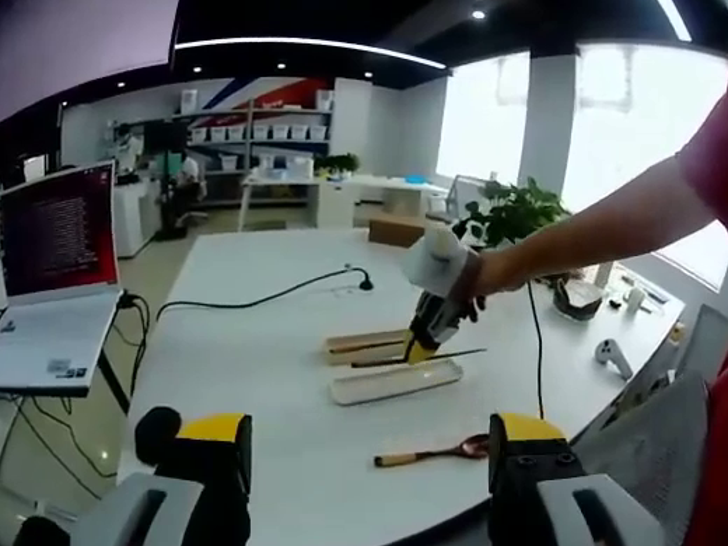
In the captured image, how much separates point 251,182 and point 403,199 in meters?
1.897

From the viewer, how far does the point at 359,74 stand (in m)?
5.170

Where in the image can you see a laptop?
(53,244)

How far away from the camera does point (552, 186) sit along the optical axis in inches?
100.04

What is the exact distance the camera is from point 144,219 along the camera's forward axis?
10.662 ft

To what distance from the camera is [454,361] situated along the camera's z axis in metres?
0.532

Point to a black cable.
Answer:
[268, 300]

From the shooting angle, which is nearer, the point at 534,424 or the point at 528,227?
the point at 534,424

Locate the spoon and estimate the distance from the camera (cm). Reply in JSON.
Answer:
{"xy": [431, 454], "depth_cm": 33.5}

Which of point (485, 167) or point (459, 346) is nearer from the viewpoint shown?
point (459, 346)

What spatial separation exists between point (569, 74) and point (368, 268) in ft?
10.349

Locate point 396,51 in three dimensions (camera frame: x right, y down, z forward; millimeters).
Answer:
(453, -3515, 3698)

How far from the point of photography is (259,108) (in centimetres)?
491.3

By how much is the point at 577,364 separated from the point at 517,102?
11.981ft

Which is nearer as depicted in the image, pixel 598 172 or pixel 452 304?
pixel 452 304

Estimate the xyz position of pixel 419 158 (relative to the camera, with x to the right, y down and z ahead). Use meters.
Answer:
(0.997, -2.117, 5.128)

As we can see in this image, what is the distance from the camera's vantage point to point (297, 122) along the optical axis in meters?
5.194

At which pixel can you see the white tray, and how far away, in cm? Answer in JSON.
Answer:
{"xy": [395, 384], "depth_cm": 47.1}

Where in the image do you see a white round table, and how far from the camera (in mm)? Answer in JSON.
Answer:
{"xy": [266, 363], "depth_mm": 489}

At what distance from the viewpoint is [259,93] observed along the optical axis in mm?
4852

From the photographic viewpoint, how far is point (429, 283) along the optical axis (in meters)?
0.325

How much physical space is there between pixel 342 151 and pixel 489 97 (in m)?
3.102
